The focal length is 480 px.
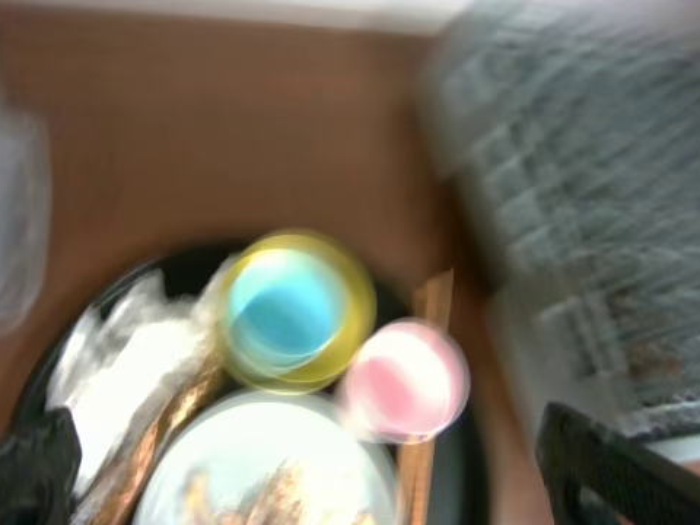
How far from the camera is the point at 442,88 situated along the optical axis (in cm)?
59.0

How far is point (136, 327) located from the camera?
1.173ft

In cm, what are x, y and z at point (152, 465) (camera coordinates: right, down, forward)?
(-14.1, 14.5, 32.6)

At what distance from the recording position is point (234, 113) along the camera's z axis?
0.491 metres

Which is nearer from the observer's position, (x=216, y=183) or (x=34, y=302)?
(x=34, y=302)

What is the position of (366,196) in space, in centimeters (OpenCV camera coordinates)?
(1.6, -6.9, 49.7)

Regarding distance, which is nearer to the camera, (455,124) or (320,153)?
(320,153)

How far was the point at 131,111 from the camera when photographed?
1.485ft

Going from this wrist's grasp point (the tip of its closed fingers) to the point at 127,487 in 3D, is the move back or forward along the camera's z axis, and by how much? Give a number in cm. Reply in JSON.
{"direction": "forward", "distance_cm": 22.1}

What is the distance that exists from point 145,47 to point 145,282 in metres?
0.279

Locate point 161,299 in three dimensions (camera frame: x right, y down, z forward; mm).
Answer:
(-155, 30, 376)

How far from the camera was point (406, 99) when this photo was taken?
57.8 cm

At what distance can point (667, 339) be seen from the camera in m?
0.519

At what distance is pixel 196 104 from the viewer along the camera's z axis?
1.575 ft

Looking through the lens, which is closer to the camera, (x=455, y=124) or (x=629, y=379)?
(x=629, y=379)

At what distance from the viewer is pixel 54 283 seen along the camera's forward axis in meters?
0.362

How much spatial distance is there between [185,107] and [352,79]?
0.202 metres

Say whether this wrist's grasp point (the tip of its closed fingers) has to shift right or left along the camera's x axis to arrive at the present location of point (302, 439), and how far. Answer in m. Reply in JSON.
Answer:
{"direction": "left", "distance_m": 0.029}

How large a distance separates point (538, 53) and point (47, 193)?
0.586m

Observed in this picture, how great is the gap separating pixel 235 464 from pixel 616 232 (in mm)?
475

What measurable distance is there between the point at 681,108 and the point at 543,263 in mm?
397

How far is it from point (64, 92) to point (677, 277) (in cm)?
67.7

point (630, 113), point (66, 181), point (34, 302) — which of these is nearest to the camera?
point (34, 302)

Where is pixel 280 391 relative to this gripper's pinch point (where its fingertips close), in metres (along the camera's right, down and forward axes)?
(-0.048, 0.070, 0.283)

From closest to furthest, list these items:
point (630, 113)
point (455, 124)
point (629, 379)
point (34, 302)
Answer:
1. point (34, 302)
2. point (629, 379)
3. point (455, 124)
4. point (630, 113)

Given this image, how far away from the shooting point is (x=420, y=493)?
380 millimetres

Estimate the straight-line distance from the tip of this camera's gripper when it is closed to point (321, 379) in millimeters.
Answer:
288
